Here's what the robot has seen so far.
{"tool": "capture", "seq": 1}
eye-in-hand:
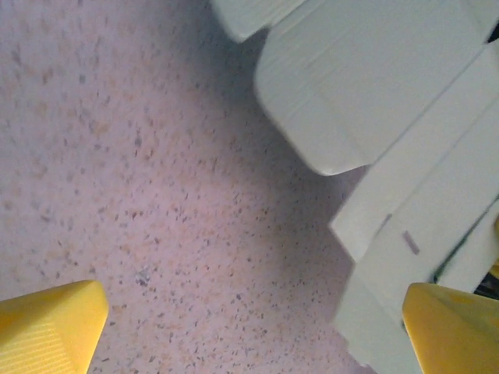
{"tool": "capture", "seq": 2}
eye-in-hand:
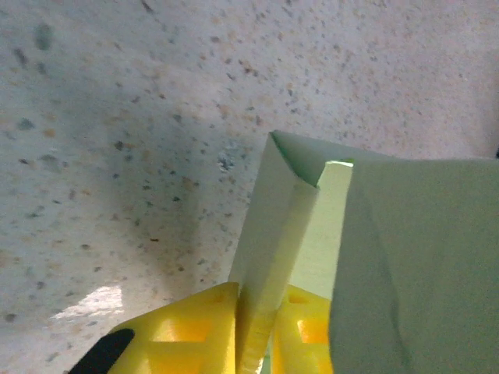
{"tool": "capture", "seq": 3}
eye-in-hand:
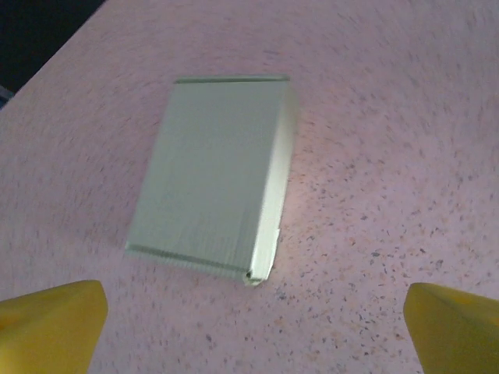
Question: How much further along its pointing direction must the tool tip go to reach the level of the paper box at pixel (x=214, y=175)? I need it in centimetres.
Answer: 13.1

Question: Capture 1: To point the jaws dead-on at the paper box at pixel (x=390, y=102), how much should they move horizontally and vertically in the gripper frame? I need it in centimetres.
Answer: right by 8.4; up by 3.4

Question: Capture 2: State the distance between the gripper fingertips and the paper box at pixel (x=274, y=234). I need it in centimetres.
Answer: 3.3

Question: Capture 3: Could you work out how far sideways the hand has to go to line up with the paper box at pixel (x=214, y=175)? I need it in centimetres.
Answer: left by 2.9

